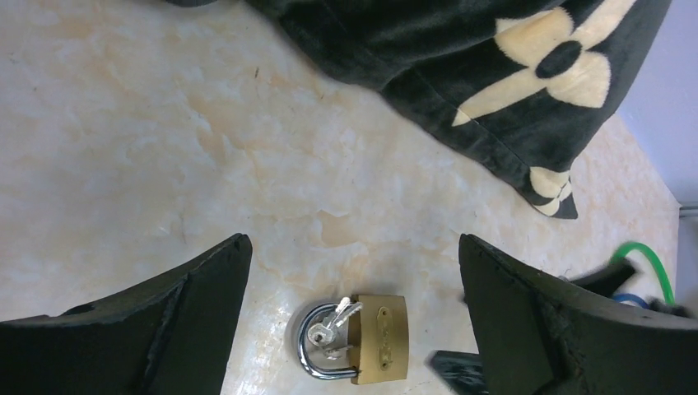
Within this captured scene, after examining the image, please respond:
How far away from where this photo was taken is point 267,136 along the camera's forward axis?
266 millimetres

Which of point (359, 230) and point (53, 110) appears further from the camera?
point (359, 230)

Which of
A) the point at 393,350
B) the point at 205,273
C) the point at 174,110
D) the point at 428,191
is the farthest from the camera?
the point at 428,191

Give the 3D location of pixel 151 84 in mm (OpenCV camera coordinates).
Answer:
(-130, -73, 226)

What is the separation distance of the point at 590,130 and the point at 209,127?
1.139 feet

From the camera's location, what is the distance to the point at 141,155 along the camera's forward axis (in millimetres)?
219

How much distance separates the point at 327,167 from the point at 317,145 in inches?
0.77

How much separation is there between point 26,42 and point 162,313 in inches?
8.23

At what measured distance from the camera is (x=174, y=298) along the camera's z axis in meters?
0.087

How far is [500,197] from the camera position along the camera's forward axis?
418 millimetres

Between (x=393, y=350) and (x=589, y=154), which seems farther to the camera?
(x=589, y=154)

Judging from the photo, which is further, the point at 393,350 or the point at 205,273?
the point at 393,350

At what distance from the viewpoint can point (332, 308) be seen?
0.920 ft

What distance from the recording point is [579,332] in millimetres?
71

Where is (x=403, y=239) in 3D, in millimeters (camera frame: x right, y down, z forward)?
(45, 38, 330)

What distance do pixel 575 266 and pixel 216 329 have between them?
53.4 cm

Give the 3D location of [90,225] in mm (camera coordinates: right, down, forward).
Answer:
(-151, 16, 201)

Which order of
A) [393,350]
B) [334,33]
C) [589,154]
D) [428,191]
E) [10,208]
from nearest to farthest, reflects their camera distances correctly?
[10,208]
[334,33]
[393,350]
[428,191]
[589,154]

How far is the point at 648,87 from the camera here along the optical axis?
2.013 feet

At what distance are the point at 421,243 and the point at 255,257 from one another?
160 mm

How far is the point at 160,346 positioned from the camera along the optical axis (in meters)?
0.080

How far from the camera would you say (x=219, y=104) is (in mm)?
248

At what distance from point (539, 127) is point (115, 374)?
1.196ft
